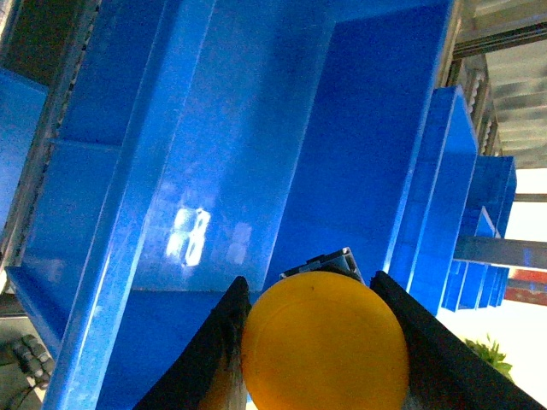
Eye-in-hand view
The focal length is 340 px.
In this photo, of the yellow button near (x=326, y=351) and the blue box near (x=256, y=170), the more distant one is the blue box.
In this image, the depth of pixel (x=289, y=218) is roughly 500 mm.
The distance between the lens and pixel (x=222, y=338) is 72 mm.
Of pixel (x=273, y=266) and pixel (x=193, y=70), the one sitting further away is pixel (x=273, y=266).
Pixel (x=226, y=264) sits 436 mm from the camera.
